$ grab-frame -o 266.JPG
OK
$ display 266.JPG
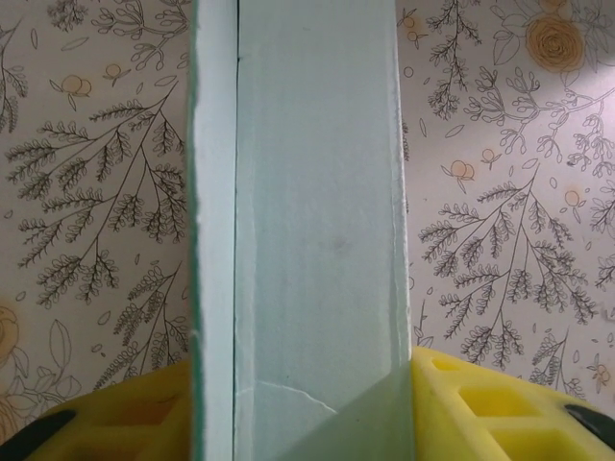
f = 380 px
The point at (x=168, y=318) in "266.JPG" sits 171mm from the camera.
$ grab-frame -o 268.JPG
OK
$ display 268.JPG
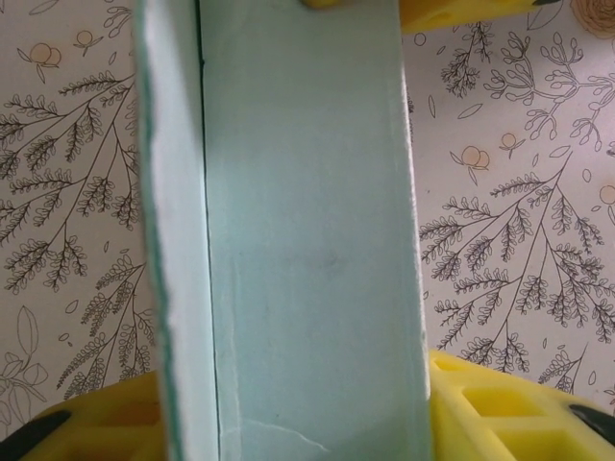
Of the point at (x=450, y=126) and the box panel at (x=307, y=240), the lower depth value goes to the box panel at (x=307, y=240).
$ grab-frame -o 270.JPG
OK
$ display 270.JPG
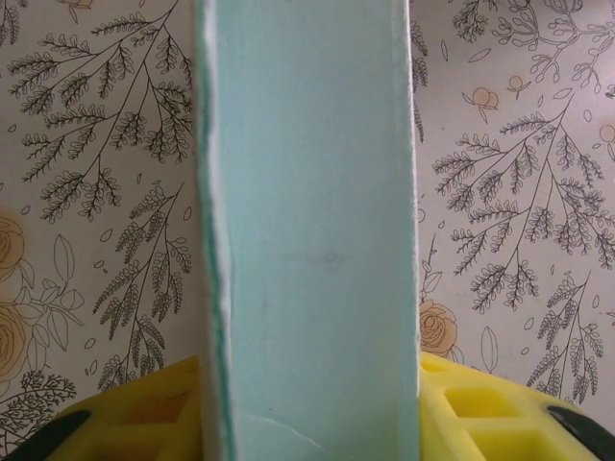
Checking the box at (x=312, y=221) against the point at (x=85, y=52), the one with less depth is the box at (x=312, y=221).
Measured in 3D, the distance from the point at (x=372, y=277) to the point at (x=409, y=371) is 18mm.
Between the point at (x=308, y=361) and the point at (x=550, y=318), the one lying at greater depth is the point at (x=550, y=318).
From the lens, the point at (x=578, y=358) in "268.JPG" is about 171mm away.
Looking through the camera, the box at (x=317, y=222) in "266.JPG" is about 67mm away.
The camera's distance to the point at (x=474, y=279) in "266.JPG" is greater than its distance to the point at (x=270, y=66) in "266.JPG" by 126mm.
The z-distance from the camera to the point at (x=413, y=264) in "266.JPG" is 191mm.
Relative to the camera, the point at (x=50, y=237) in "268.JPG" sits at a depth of 162mm.
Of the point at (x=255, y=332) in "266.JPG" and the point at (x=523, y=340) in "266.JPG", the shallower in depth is the point at (x=255, y=332) in "266.JPG".
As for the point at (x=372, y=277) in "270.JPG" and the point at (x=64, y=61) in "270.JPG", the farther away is the point at (x=64, y=61) in "270.JPG".
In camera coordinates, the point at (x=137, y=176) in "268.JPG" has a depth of 166mm.
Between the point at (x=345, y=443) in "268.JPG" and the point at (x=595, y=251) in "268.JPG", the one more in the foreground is the point at (x=345, y=443) in "268.JPG".
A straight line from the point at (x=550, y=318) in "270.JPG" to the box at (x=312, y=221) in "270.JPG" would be 170mm long.
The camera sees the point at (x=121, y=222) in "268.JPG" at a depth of 164mm.
